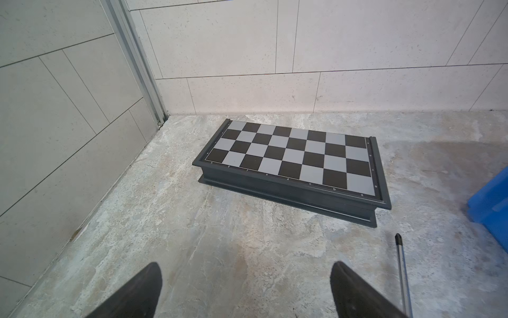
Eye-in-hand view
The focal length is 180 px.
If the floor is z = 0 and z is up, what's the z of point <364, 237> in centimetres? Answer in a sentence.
Relative to the floor, the height of point <364, 237> is 0.0 cm.
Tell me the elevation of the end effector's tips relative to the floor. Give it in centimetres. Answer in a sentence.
To bring its tips level with the floor, the hand must descend 10.4 cm.
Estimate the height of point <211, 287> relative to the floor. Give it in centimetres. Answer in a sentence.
Relative to the floor, the height of point <211, 287> is 0.0 cm.
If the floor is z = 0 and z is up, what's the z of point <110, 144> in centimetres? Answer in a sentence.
Measured up from the floor, point <110, 144> is at 2.1 cm.
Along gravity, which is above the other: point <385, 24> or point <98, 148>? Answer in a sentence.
Of point <385, 24> and point <98, 148>, point <385, 24> is higher.
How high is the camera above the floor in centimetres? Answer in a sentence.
The camera is 20.4 cm above the floor.
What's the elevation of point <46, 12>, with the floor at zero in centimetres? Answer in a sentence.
Relative to the floor, the height of point <46, 12> is 20.7 cm.
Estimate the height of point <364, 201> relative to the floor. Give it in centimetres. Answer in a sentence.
Relative to the floor, the height of point <364, 201> is 3.4 cm.
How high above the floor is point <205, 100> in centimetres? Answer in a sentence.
Point <205, 100> is 2.1 cm above the floor.
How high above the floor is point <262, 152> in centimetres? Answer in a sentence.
Point <262, 152> is 3.7 cm above the floor.
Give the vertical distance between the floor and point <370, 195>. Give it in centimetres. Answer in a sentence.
Measured up from the floor, point <370, 195> is at 3.7 cm.
